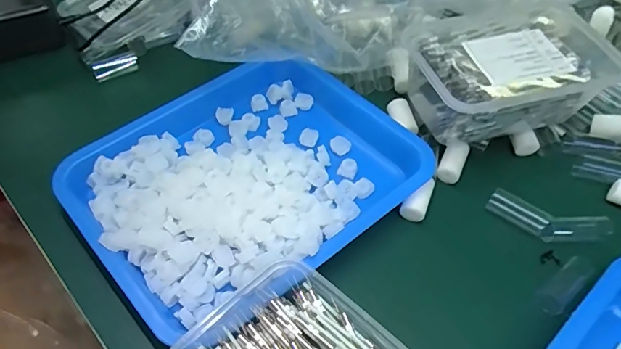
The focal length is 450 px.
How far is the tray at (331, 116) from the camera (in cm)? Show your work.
Edge pixels: (102, 264), (386, 113)
Actual size ≈ 28.6 cm
Size in pixels = √((386 − 102)² + (264 − 113)²) = 322 px
Depth = focal length × actual size / size in pixels = 450 × 28.6 / 322 = 40.0 cm
